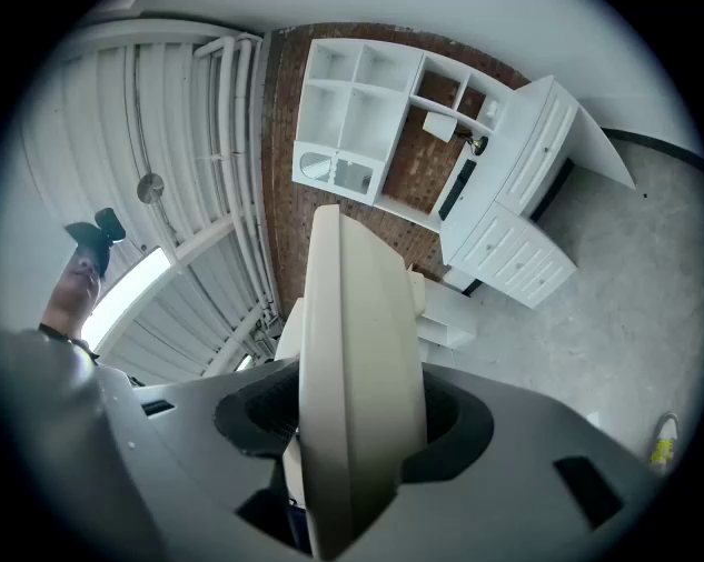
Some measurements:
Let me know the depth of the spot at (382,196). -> Maybe 134.9 centimeters.
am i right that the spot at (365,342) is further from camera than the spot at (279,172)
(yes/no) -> no
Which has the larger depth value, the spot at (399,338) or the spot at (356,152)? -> The spot at (356,152) sits farther back.
